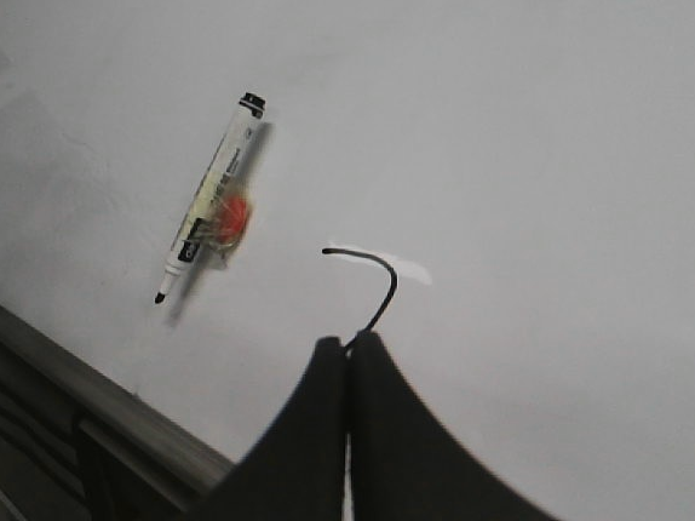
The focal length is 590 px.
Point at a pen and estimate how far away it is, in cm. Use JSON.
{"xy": [243, 124], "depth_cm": 35.1}
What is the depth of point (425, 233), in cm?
28.7
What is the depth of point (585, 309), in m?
0.237
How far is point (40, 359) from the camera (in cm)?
45.0
